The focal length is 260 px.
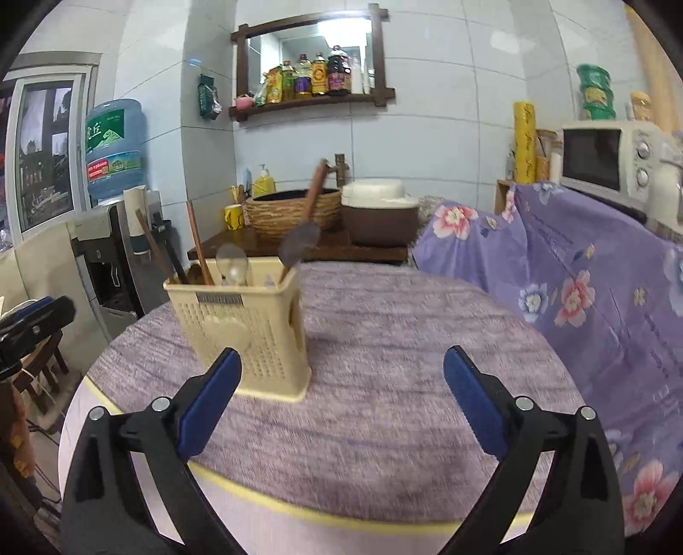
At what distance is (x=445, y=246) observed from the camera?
0.72 meters

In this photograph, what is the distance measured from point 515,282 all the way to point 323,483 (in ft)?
2.69

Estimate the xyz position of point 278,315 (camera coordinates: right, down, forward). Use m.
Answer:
(-0.056, 0.035, 0.228)

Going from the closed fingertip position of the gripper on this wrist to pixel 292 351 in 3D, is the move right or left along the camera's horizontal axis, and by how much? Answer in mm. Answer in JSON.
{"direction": "left", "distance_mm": 52}

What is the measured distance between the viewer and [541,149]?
764 mm

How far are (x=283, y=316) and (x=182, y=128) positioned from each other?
3.153 feet

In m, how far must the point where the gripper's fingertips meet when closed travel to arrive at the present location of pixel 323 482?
0.17

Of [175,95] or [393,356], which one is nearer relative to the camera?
[393,356]

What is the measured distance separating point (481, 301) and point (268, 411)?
0.40 m

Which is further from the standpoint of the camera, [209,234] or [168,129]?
[209,234]

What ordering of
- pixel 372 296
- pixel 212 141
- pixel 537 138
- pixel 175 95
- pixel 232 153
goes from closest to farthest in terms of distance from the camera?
pixel 372 296 → pixel 175 95 → pixel 537 138 → pixel 212 141 → pixel 232 153

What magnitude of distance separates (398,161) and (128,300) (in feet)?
4.21

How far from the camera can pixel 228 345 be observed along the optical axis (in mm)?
252

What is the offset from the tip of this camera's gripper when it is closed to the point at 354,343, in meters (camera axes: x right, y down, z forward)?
(0.017, 0.064, 0.252)

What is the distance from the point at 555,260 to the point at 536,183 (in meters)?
0.33

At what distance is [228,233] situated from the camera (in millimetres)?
1056

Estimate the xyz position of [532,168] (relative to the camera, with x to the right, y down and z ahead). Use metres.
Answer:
(0.776, -0.436, 0.799)

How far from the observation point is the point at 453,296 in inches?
18.65

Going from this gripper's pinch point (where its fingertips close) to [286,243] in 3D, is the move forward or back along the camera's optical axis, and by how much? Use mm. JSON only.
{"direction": "forward", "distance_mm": 108}

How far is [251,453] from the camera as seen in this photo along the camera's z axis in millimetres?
216

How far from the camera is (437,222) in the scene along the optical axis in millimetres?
753

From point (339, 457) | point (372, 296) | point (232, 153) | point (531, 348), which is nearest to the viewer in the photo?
point (339, 457)

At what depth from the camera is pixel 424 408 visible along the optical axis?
0.26 m

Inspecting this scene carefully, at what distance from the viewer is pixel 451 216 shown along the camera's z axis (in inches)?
28.79

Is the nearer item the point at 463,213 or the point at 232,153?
the point at 463,213

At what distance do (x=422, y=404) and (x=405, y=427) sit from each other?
3.8cm

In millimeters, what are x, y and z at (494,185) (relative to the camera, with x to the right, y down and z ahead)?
(734, -435, 1062)
